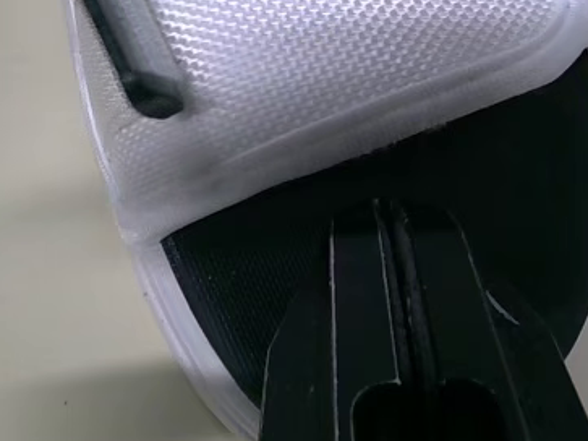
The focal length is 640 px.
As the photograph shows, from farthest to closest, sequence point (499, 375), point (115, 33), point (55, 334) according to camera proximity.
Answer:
point (55, 334), point (115, 33), point (499, 375)

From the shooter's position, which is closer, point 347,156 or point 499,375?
point 499,375

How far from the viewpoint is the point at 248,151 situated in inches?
3.45

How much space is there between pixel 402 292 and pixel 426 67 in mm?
34

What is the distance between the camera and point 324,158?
9.2 cm

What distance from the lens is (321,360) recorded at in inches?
2.55

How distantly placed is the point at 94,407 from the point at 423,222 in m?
0.065

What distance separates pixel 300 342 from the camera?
6.8 cm

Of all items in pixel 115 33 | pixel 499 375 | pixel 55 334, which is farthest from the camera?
pixel 55 334

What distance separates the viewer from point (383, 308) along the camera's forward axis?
6.8cm

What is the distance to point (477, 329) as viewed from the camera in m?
0.064

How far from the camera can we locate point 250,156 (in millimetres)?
88

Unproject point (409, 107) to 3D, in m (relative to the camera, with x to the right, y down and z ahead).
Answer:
(0.016, -0.016, 0.088)

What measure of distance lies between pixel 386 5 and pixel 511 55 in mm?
20

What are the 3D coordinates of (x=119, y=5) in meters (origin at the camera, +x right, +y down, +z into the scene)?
(-0.023, -0.028, 0.082)

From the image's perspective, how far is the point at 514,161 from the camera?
0.341 feet

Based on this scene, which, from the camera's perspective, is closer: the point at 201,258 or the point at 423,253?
the point at 423,253

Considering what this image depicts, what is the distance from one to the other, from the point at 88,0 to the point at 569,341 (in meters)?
0.087

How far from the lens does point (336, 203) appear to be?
100 millimetres

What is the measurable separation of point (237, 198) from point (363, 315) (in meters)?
0.033

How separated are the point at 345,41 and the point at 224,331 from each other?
0.155 feet

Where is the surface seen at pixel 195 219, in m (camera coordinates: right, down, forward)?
(-0.015, 0.000, 0.096)
